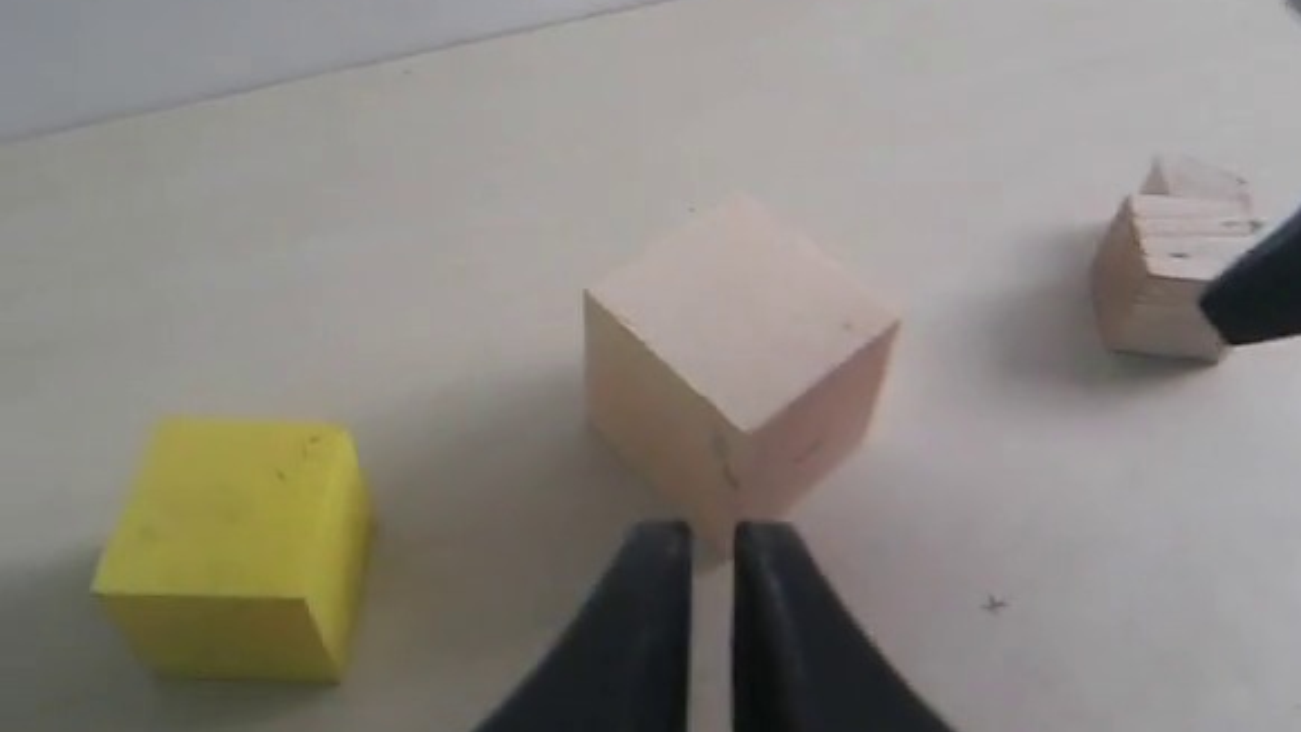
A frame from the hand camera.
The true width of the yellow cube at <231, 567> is 0.079 m.
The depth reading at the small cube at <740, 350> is 0.363 m.
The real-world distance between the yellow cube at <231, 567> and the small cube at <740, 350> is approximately 0.165 m.
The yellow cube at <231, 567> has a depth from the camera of 0.320 m.
